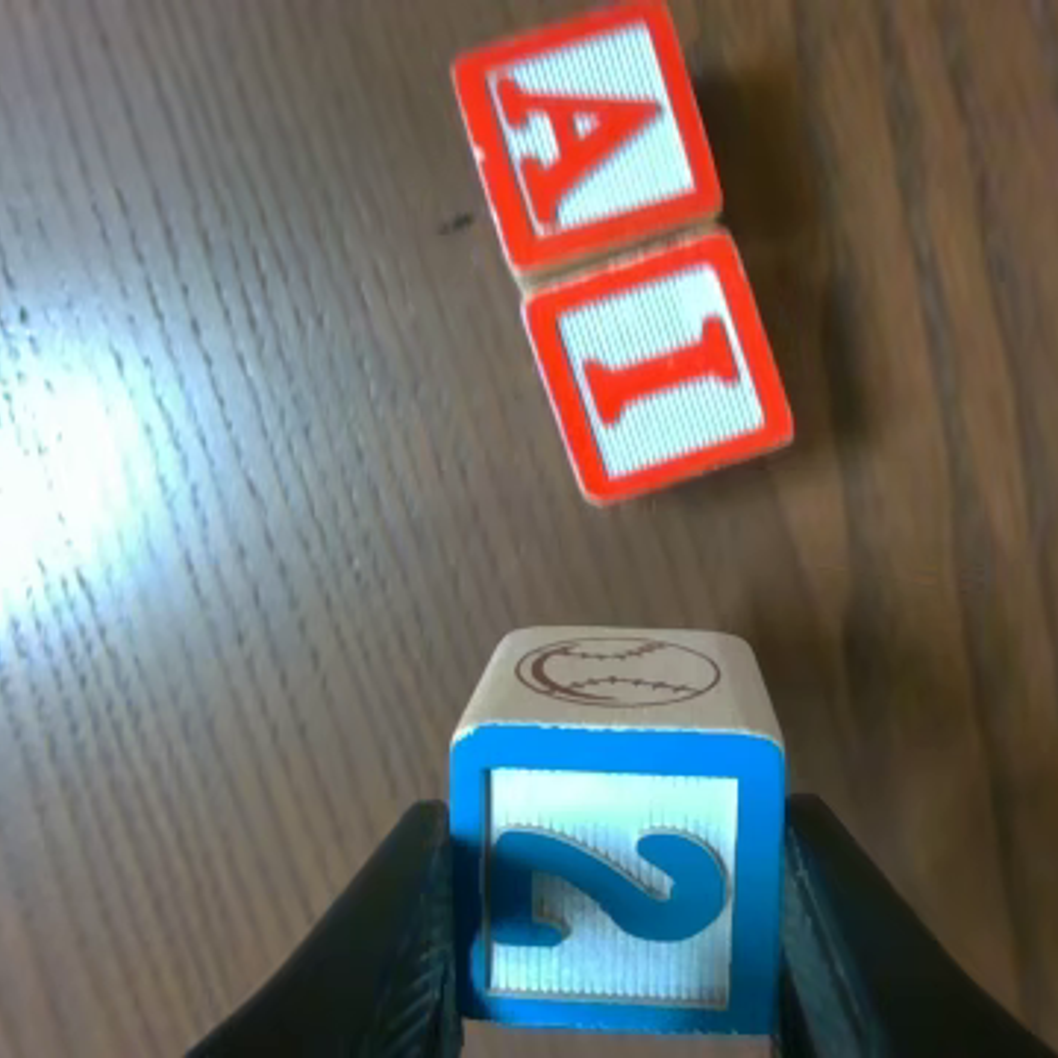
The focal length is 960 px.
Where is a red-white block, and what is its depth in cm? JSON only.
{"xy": [656, 368], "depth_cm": 12.2}
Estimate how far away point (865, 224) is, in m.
0.150
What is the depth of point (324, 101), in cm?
15.0
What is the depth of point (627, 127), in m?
0.120
